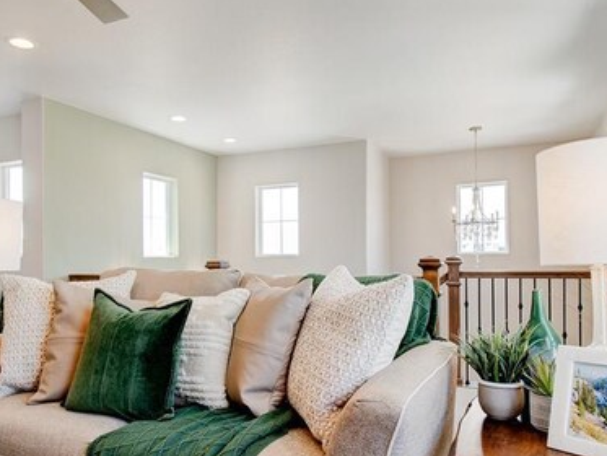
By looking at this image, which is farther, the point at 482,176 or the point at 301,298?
the point at 482,176

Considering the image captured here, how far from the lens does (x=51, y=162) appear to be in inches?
168

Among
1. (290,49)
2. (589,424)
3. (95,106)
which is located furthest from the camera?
(95,106)

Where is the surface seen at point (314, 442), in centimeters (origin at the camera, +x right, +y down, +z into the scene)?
(3, 65, 146)

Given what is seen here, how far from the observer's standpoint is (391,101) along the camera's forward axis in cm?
454

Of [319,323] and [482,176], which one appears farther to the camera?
[482,176]

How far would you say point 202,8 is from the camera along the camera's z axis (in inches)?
113

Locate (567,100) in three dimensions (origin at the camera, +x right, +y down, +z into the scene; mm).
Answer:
(2368, -1138, 4640)

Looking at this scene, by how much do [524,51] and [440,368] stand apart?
281 cm

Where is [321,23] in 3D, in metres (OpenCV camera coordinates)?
(0.10, -1.22, 3.07)

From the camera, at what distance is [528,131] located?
5731 millimetres

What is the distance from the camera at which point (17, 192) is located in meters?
4.93

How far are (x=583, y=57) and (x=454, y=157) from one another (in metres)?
3.11

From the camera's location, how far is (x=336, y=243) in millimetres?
6025

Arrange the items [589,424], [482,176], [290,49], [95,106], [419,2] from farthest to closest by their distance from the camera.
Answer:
[482,176], [95,106], [290,49], [419,2], [589,424]

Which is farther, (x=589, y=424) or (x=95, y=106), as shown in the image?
(x=95, y=106)

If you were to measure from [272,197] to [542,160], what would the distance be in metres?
5.30

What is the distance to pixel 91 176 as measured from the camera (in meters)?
4.69

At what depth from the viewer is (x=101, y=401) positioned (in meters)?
1.65

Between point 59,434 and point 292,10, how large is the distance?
8.07 ft

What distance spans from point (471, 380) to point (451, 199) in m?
2.85

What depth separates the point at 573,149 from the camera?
4.30 feet

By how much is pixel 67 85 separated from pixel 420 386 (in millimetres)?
3849
